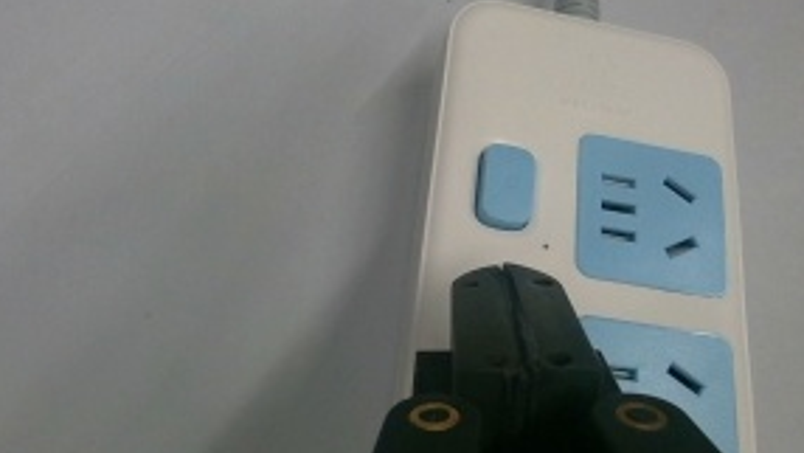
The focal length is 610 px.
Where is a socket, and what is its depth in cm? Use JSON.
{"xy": [647, 215], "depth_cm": 13.0}
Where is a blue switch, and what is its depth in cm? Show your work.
Position in the image: (501, 187)
Edge pixels: (476, 187), (532, 187)
Span in pixels = 532 − 476 = 56 px
True span ≈ 1.2 cm
Distance from the camera = focal length × true span / span in pixels = 610 × 1.2 / 56 = 13.1 cm
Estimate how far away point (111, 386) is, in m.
0.128
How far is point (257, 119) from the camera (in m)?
0.154
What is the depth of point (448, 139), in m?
0.130
